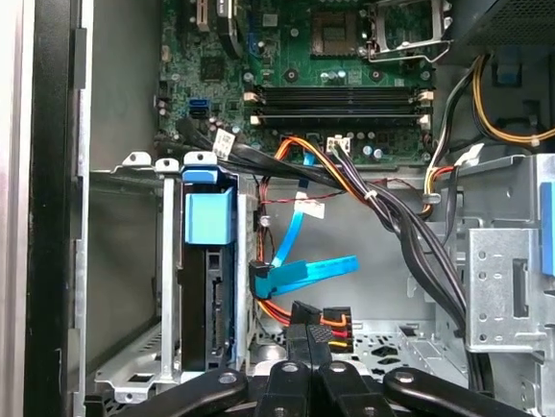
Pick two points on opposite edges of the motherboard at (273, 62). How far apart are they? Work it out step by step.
Actual span ≈ 24.1 cm
Endpoints: (162, 62), (431, 64)
Span in the image = √((431 - 162)² + (64 - 62)²) = 269 px
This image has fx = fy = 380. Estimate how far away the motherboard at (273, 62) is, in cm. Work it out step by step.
Depth = focal length × actual span / span in the image = 380 × 24.1 / 269 = 34.0 cm
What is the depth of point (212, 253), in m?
0.20
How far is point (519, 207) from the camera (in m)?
0.20
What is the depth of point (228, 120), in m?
0.34
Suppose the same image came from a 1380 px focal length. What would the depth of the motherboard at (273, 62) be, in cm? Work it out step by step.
Depth = focal length × actual span / span in the image = 1380 × 24.1 / 269 = 123.6 cm
